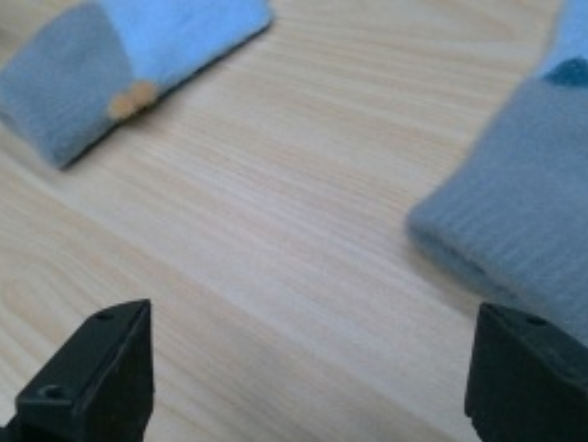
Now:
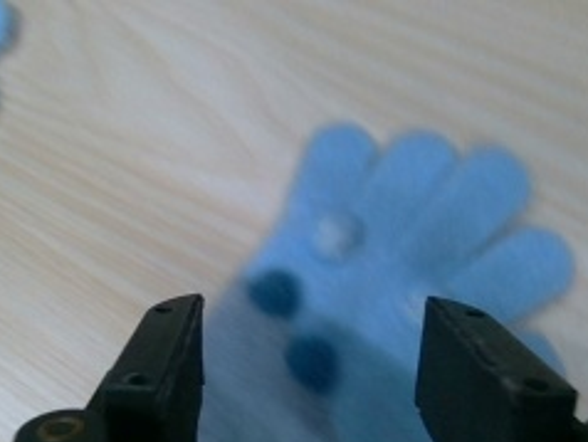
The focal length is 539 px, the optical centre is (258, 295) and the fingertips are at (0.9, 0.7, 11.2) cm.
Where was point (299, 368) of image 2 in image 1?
out of view
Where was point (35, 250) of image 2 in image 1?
[317, 105]
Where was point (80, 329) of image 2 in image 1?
[366, 152]
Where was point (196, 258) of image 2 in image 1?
[469, 95]
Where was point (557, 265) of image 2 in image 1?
out of view
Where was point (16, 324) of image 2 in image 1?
[304, 155]
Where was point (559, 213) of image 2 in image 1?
out of view
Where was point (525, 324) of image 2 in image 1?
out of view
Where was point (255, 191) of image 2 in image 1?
[516, 47]
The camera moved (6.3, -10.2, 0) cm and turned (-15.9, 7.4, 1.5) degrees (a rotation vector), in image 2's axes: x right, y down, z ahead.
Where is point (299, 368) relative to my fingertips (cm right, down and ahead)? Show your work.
Same point in image 1: out of view, so can't triangulate
Depth ≈ 14.3 cm
Right of the camera = (x - centre x) · depth / focal length = (299 - 258) · 14.3 / 539 = 1.1 cm
Down from the camera = (y - centre y) · depth / focal length = (368 - 295) · 14.3 / 539 = 1.9 cm
From the fingertips = (right, down, depth) - fingertips = (1.1, 1.9, 14.3) - (0.9, 0.7, 11.2) = (0.2, 1.2, 3.1) cm
Would closing now pinch that exact spot? no
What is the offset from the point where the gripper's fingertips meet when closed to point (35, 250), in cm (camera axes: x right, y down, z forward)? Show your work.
Same point in image 1: (317, 105)
Lens distortion: small
With the camera's turn undone = (317, 105) rotated by (15.9, -7.4, -1.5) degrees = (242, -86)
Parallax in y = -86 - 250 = -336 px
Pixels from centre = -86 - 295 = -381 px
Depth = (focal length · move down - pixels from centre · move ahead) / parallax = (539 · (-10.2) - (-381) · 0) / (-336) = (-5497.8 - 0) / (-336) = -5497.8 / (-336) = 16.4 cm
Right of the camera = (x - centre x) · depth / focal length = (35 - 258) · 16.4 / 539 = -6.8 cm
Down from the camera = (y - centre y) · depth / focal length = (250 - 295) · 16.4 / 539 = -1.4 cm
From the fingertips = (right, down, depth) - fingertips = (-6.8, -1.4, 16.4) - (0.9, 0.7, 11.2) = (-7.7, -2.1, 5.2) cm
Would closing now pinch that exact spot? no
